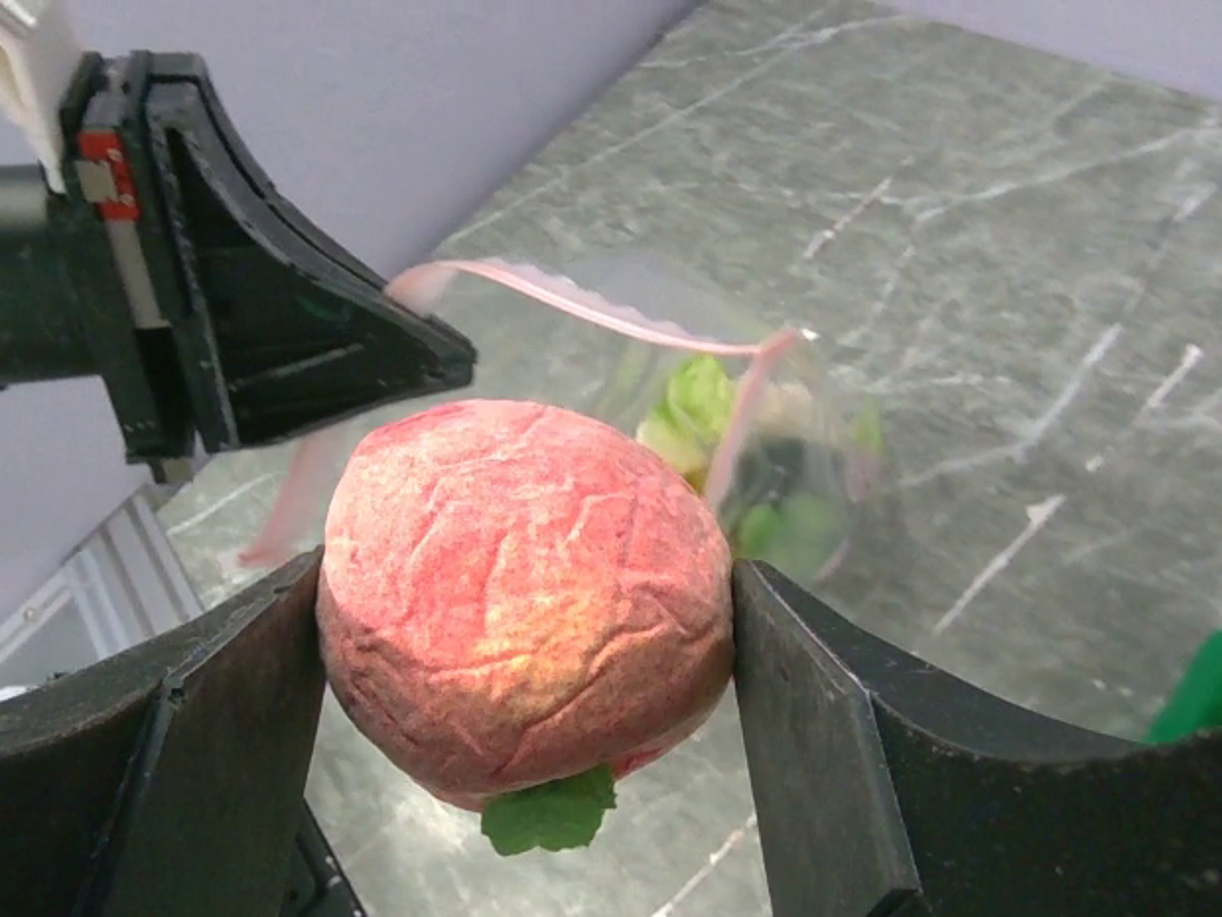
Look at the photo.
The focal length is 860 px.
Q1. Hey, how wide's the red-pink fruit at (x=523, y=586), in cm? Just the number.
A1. 6.5

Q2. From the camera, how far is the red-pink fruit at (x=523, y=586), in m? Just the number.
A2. 0.122

